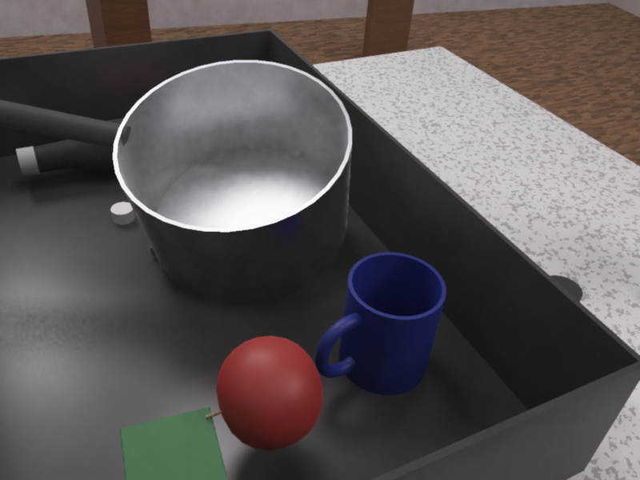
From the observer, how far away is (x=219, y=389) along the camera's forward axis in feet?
1.26

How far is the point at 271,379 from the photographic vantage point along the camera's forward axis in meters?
0.37

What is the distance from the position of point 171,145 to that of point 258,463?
32.1 centimetres

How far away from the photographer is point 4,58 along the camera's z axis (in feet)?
2.15

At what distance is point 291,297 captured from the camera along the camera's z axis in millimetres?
561

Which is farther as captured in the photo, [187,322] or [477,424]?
[187,322]

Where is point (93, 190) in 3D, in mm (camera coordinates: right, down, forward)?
(-255, -56, 675)

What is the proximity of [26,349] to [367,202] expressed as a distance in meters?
0.35

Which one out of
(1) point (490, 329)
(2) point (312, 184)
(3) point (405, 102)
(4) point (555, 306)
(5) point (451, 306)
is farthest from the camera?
(3) point (405, 102)

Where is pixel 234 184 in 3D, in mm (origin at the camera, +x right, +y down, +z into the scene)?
(-89, -57, 621)

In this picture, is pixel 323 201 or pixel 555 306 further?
pixel 323 201

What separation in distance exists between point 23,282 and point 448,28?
344.6cm

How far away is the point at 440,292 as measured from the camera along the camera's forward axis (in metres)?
0.46

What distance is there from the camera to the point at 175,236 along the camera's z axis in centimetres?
46.8

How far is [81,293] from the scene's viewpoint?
54.8 centimetres

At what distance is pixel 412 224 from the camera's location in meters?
0.57

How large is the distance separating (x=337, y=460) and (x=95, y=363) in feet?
0.69
